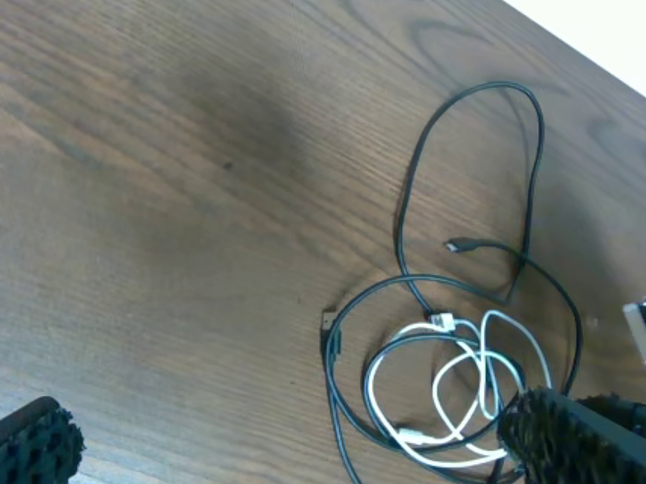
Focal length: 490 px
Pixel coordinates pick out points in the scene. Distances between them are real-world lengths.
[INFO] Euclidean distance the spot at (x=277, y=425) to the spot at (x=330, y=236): 5.6 inches
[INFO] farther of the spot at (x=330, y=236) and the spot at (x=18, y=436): The spot at (x=330, y=236)
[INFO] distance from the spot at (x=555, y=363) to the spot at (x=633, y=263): 6.5 inches
